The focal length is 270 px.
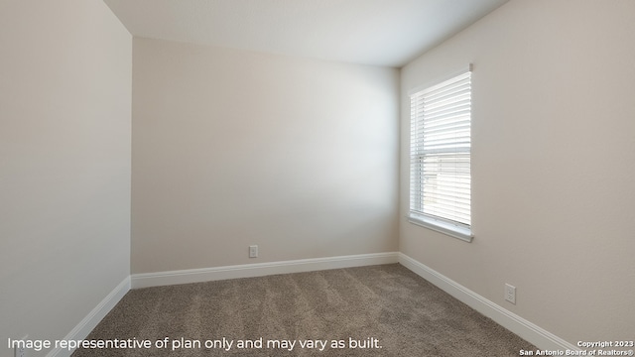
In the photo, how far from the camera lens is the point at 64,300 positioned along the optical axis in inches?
65.5

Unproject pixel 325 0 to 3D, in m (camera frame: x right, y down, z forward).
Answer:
(0.06, -1.33, 2.04)

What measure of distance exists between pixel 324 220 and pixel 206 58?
2150 mm

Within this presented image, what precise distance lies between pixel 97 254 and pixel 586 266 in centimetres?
323

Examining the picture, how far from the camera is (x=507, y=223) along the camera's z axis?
2049 millimetres

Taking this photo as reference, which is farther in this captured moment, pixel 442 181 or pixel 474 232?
pixel 442 181

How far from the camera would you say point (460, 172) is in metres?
2.51

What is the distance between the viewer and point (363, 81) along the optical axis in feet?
10.8

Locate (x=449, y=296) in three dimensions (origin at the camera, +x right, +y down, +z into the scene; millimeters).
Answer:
(1232, 1094, 2547)

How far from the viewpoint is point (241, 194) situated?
294 cm

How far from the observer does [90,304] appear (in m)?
1.95

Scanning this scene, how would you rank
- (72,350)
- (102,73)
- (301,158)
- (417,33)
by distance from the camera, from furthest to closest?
(301,158) → (417,33) → (102,73) → (72,350)

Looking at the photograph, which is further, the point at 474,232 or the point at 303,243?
the point at 303,243

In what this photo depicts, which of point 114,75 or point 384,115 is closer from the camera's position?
point 114,75

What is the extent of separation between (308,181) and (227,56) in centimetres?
158

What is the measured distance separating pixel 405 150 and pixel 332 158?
90 cm

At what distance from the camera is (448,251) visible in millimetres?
2607

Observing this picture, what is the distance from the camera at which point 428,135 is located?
9.70 ft

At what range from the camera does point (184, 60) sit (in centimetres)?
274

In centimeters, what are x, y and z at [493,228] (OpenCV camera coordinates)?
(139, 40, 216)

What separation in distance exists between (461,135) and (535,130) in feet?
2.17

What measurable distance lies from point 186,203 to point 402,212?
97.3 inches

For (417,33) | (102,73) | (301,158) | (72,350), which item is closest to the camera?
(72,350)
